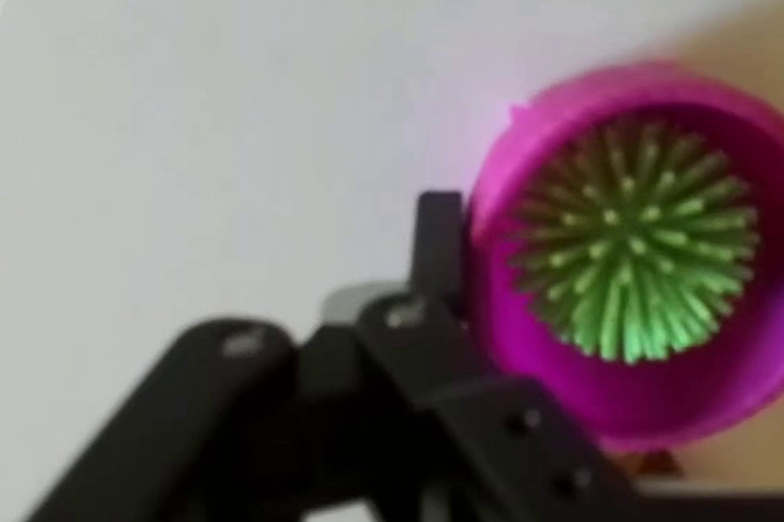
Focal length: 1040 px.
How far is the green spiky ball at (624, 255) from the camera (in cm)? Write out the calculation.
Real size ≈ 3.7 cm
Edge pixels: (569, 343), (699, 137)
Size in the image = sqrt((699 - 569)^2 + (343 - 137)^2) = 244 px
Depth = focal length * real size / size in the image = 1040 * 3.7 / 244 = 15.8 cm
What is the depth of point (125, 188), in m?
0.18
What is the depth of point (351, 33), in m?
0.17
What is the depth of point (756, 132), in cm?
14.9
